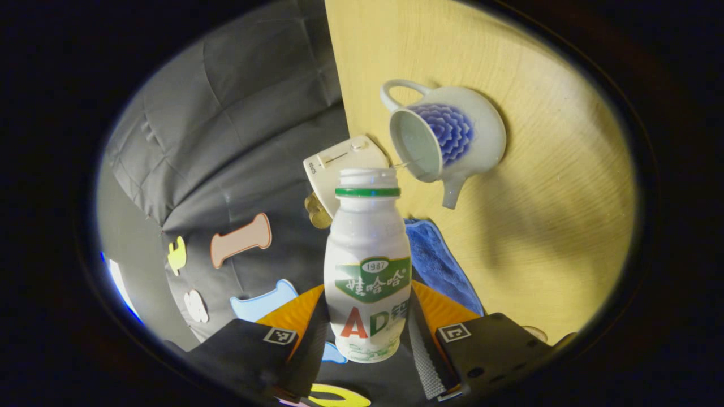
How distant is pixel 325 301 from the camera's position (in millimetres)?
110

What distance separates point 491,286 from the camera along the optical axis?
216mm

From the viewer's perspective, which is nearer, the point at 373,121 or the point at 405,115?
the point at 405,115

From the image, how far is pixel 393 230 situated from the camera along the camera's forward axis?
98 millimetres

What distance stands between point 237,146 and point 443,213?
73.6cm

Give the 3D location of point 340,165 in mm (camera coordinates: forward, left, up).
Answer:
(358, 52, 96)

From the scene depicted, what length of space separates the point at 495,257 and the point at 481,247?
30 mm

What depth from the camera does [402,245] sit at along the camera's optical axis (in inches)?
3.95

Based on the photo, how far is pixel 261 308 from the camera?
41.3 centimetres

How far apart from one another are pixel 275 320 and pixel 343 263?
5.7 centimetres

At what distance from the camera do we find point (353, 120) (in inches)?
17.65

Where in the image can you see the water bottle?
[367, 265]

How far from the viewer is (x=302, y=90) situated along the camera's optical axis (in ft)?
1.61

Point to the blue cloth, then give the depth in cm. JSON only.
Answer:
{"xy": [441, 260], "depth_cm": 32.7}

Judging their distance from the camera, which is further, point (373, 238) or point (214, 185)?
point (214, 185)

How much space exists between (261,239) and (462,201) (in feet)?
1.95

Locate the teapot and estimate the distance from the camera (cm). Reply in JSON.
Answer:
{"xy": [447, 135], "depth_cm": 9.8}

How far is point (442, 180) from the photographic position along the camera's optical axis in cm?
12.7

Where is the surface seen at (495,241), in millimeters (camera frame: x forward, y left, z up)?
(181, -161, -48)

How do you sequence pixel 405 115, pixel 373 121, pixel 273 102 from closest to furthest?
1. pixel 405 115
2. pixel 373 121
3. pixel 273 102
